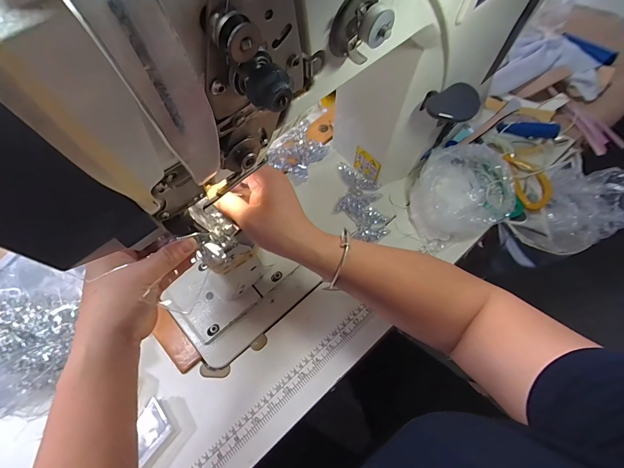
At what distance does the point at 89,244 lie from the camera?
7.65 inches

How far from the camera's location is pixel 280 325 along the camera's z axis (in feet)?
1.543

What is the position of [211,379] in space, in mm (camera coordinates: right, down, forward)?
(-134, 194, 446)

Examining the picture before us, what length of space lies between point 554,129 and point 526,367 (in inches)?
18.61

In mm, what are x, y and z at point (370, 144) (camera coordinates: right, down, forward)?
(87, -131, 494)

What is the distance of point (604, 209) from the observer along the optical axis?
1.654 feet

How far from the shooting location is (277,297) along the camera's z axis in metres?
0.487

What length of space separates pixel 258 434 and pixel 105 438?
211mm

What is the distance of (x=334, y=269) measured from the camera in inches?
13.04

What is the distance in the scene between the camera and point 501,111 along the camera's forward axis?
62.6 cm

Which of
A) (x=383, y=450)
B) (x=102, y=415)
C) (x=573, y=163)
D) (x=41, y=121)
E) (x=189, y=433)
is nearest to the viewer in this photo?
(x=41, y=121)

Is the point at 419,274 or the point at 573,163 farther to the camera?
the point at 573,163

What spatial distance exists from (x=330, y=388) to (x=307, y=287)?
137 mm

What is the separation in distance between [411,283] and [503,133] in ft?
1.325

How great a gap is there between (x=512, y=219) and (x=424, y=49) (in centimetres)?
32.3

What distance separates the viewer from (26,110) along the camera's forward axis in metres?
0.123

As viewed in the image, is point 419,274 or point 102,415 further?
point 419,274

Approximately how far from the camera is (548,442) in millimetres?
235

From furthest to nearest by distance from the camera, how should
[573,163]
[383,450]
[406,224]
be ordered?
[573,163]
[406,224]
[383,450]

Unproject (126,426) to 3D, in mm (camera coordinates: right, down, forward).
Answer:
(-148, 154, 267)

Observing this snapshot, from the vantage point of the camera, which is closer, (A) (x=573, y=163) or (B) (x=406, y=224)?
(B) (x=406, y=224)

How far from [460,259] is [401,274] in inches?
8.91

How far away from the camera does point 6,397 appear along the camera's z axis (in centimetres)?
43.4
